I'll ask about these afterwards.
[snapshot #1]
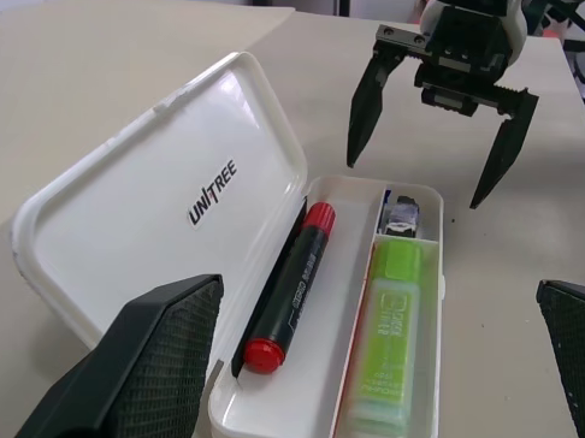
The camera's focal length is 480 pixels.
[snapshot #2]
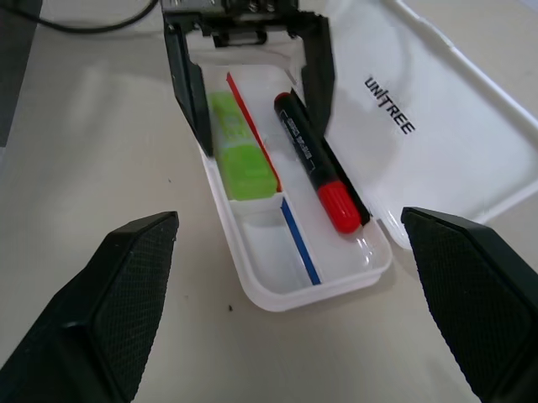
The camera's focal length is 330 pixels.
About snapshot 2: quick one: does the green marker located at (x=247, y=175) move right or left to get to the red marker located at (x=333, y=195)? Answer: right
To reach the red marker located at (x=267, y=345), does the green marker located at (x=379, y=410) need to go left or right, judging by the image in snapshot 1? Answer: left
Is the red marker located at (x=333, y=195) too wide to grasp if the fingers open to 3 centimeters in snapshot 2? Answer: No
